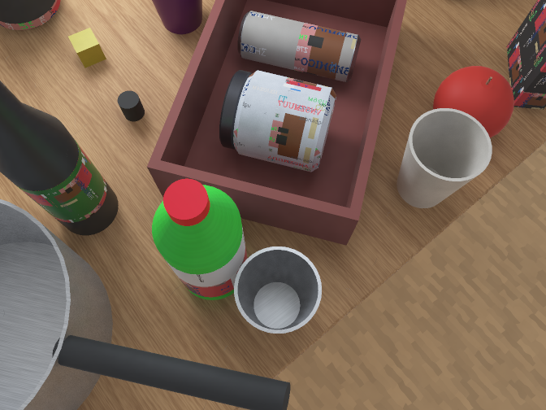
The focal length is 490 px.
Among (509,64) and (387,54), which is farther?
(509,64)

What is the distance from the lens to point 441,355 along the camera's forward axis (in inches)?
53.70

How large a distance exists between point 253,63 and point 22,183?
0.30 metres

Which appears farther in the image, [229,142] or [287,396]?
[229,142]

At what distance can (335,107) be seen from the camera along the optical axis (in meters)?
0.56

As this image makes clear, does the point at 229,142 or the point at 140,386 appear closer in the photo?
the point at 140,386

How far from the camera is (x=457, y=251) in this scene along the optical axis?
147.7cm

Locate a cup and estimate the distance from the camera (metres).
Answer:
(278, 290), 0.482 metres

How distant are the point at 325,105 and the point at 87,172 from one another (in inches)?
8.82

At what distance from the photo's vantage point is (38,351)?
18.11 inches

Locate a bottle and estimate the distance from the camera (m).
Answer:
[30,146], 0.361 m

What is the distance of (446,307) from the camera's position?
141.4 cm

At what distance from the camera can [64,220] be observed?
0.47 metres

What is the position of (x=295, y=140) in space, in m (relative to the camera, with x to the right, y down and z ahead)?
(0.021, -0.062, 0.465)

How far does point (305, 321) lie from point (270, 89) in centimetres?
21.9

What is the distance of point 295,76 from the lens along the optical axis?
578 mm

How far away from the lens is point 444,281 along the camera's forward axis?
4.732ft

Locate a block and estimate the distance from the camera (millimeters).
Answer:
(87, 47), 562 millimeters

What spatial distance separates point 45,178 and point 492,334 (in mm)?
1344

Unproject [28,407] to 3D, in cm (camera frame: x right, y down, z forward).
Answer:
(-17.1, 14.2, 34.6)
